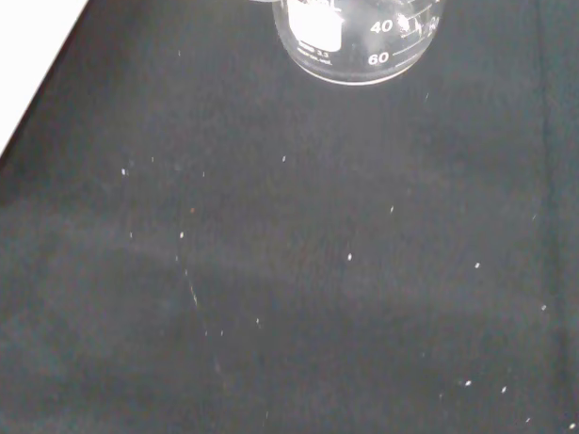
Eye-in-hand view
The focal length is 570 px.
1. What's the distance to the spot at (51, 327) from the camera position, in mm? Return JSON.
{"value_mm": 236}
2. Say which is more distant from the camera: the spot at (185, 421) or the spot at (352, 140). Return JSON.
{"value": "spot at (352, 140)"}
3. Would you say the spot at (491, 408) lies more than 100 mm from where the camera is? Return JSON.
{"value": true}
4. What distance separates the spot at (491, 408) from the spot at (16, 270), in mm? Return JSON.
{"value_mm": 205}
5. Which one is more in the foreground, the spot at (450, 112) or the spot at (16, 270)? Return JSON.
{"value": "spot at (16, 270)"}
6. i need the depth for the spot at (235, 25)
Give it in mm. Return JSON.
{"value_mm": 330}
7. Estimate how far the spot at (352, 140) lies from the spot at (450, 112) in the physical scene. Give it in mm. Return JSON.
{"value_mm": 58}
